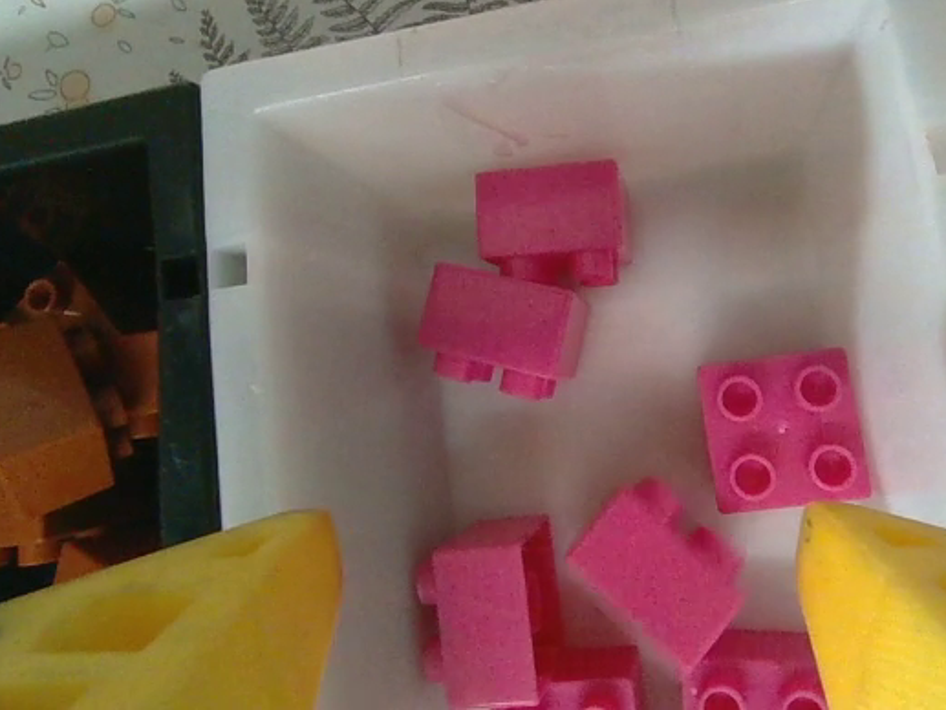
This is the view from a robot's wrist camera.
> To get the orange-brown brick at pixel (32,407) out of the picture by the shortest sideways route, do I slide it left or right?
Left.
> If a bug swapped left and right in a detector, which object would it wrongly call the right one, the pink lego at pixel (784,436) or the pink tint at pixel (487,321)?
The pink tint.
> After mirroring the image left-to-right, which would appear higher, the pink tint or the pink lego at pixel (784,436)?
The pink tint.
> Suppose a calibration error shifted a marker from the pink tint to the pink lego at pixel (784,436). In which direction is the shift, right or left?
Right.
